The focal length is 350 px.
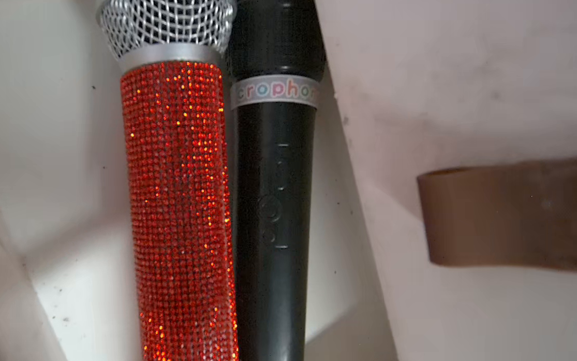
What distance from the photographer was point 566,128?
80mm

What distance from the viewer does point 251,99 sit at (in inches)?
5.57

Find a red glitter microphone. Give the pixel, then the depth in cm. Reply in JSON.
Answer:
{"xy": [180, 227], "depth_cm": 11.1}

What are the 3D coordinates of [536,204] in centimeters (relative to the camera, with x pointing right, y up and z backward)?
(4.5, -0.5, -8.0)

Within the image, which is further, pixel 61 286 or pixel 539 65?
pixel 61 286

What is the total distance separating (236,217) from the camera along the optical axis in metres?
0.146

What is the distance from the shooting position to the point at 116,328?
135mm

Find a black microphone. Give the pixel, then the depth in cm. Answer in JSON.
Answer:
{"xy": [274, 200], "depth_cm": 14.0}

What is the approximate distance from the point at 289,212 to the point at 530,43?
8.3cm

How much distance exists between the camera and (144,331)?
0.113 meters

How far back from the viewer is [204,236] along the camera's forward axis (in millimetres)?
115

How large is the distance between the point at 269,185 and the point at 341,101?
0.038 meters

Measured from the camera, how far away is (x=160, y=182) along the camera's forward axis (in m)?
0.111

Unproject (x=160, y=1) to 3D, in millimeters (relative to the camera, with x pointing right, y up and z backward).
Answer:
(-42, 55, -112)

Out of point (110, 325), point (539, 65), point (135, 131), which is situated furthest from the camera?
point (110, 325)

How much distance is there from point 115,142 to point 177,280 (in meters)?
0.065

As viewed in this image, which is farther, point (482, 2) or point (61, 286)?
point (61, 286)

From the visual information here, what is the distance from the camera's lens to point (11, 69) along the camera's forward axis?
0.381ft

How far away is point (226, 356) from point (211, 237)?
4.0 cm
